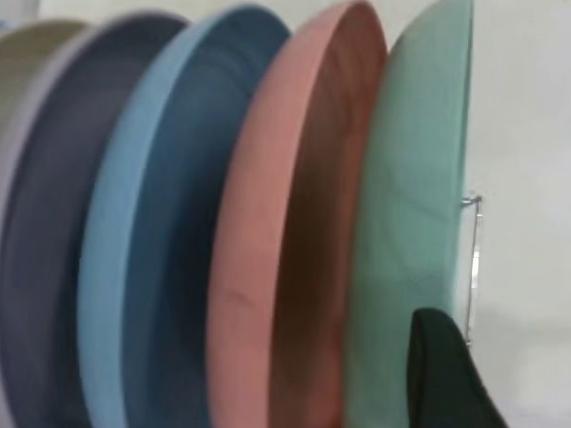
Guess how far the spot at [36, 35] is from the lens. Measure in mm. about 212mm
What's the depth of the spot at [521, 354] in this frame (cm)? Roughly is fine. about 31cm
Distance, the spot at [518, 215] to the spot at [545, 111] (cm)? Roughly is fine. about 6cm
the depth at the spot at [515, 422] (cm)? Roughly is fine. about 31cm
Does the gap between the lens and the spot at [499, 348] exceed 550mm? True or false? false
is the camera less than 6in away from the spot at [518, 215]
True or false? false
